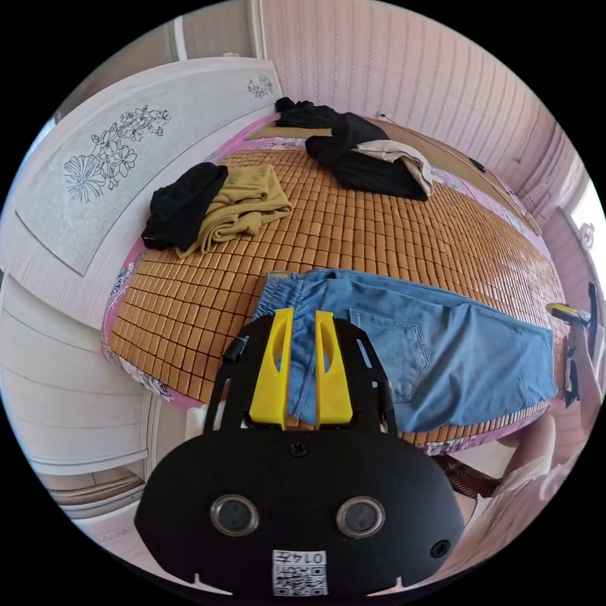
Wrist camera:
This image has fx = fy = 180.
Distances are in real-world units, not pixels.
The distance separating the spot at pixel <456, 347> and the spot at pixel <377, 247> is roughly 264 mm.
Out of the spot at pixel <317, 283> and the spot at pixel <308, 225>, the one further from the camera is the spot at pixel <308, 225>.
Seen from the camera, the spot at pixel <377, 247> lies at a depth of 357 mm.
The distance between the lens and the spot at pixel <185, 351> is 276 mm.
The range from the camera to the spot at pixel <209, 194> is 318 mm.
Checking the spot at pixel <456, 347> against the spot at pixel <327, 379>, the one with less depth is the spot at pixel <327, 379>.
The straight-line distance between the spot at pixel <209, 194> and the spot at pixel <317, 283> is 318 mm.
